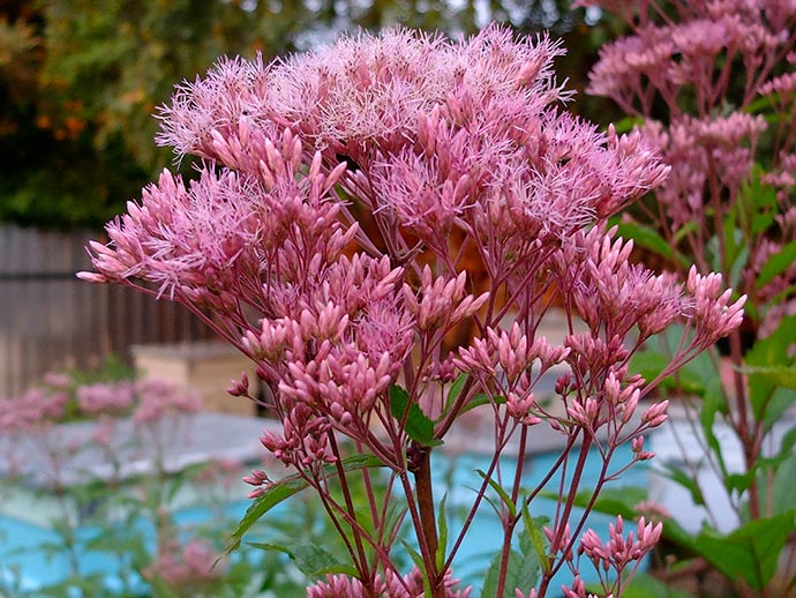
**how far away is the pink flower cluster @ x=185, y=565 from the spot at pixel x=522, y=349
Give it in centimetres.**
~66.4 centimetres

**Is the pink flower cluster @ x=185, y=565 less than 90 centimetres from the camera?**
no

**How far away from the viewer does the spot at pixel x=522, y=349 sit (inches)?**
~31.3 inches

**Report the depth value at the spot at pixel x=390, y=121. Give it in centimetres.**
~80.2 centimetres

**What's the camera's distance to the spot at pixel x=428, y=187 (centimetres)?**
~78.5 centimetres

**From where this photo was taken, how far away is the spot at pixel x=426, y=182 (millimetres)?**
~787 millimetres

